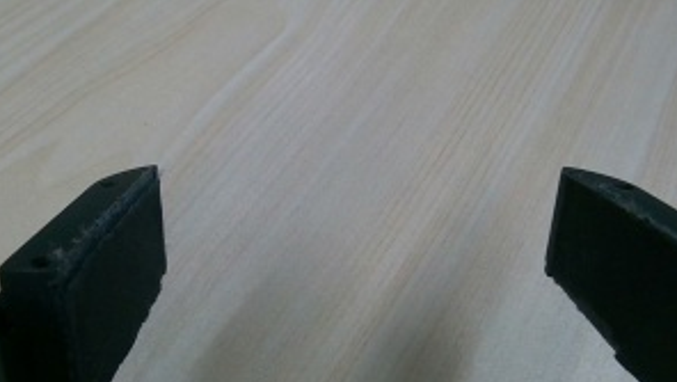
please estimate depth for the spot at <490, 236>
(in m) Digits only.
0.142
Which is the more faraway one, the spot at <543, 3> or the spot at <124, 179>?
spot at <543, 3>
At what distance from the camera does the spot at <287, 5> appear (m)? Digits only.
0.182
